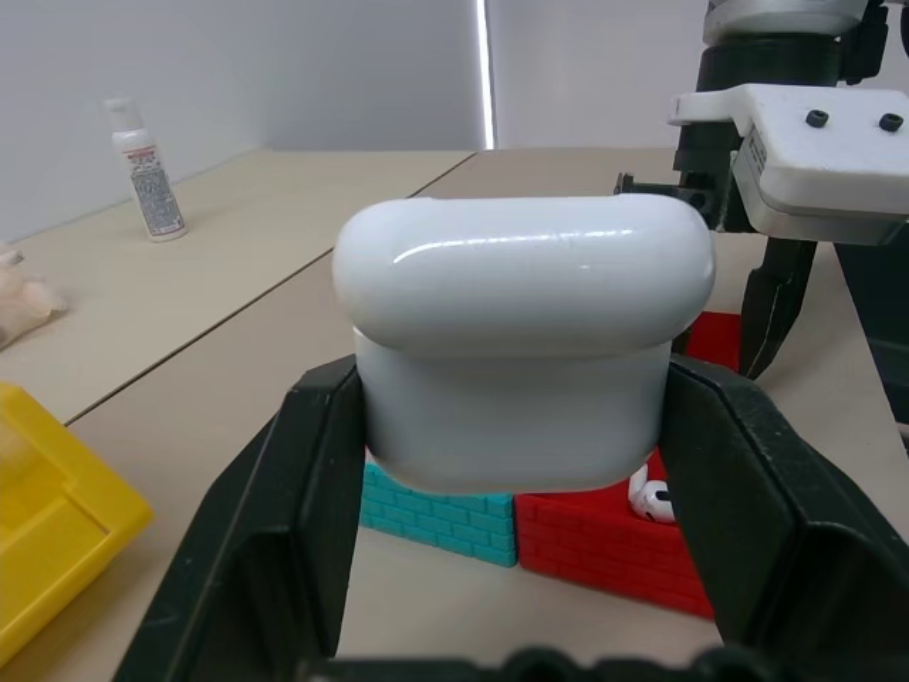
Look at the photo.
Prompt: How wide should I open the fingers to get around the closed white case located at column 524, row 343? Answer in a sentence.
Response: The span of the closed white case located at column 524, row 343 from edge to edge is 0.046 meters.

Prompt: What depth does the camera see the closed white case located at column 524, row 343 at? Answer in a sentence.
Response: From the lens, the closed white case located at column 524, row 343 is about 0.076 meters away.

